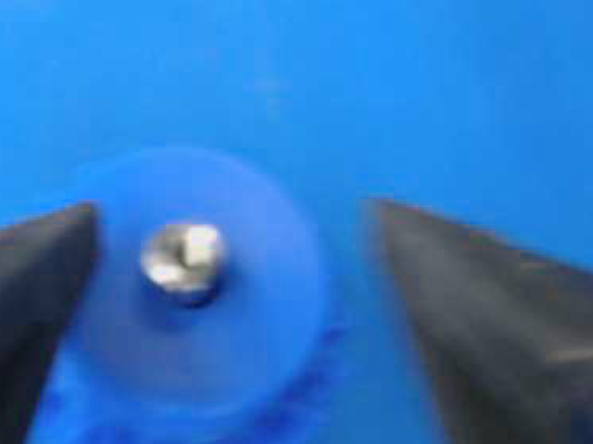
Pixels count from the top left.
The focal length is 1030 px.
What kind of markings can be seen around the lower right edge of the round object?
Darker, uneven blue patches.
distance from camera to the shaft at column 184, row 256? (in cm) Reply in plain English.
The distance between the lens and the shaft at column 184, row 256 is 16 cm.
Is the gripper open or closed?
It is open.
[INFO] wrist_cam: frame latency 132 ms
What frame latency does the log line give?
132 ms
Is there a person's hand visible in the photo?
No, there is no hand in view.
